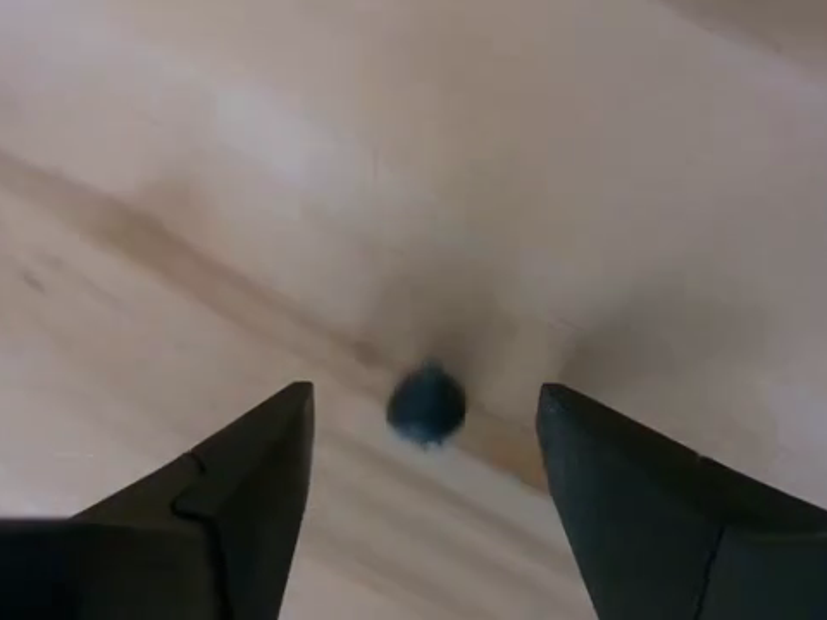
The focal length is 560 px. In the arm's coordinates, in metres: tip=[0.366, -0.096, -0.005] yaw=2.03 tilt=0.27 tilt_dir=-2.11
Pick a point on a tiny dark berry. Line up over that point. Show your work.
Tiny dark berry: pixel (429, 409)
Going straight down, the gripper lands at: (438, 412)
Gap right in the image: about -0.002 m
Gap up in the image: about 0.001 m
Image right, in the arm's axes = (cos(yaw), sin(yaw)) = (cos(2.03), sin(2.03)) = (-0.443, 0.896)
Image up, in the arm's axes = (-sin(yaw), cos(yaw)) = (-0.896, -0.443)
Move = gap right * image right + gap up * image up = -0.002 * (-0.443, 0.896) + 0.001 * (-0.896, -0.443) = (0.000, -0.002) m
New position = tip + move = (0.366, -0.096) + (0.000, -0.002) = (0.366, -0.098) m
Length of the move = sqrt(0.000^2 + (-0.002)^2) = 0.002 m
Lined up before the move (within 0.02 m)? 0.002 < 0.02, so yes
